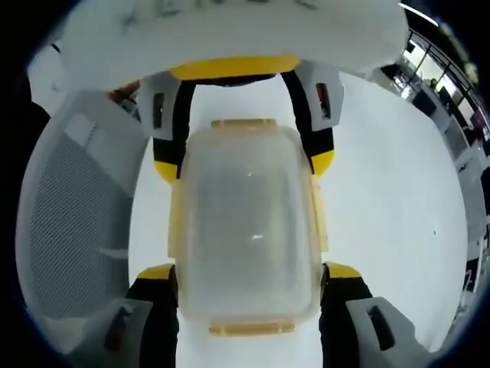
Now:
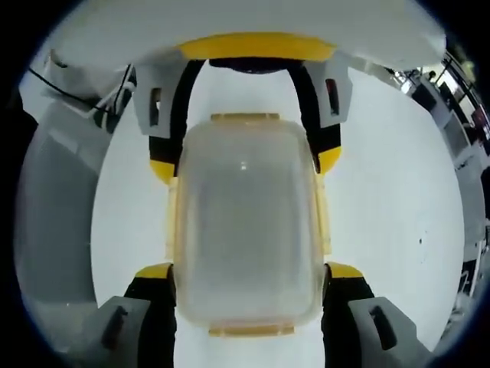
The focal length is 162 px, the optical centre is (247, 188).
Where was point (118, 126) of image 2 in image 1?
hidden
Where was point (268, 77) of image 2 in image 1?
hidden
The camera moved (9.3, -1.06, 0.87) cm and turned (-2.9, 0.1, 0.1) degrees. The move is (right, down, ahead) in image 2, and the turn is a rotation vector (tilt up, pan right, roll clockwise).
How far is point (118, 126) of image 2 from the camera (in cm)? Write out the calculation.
In image 1: hidden, so can't triangulate
Estimated depth ≈ 23.0 cm
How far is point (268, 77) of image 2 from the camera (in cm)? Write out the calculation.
In image 1: hidden, so can't triangulate
Estimated depth ≈ 26.6 cm
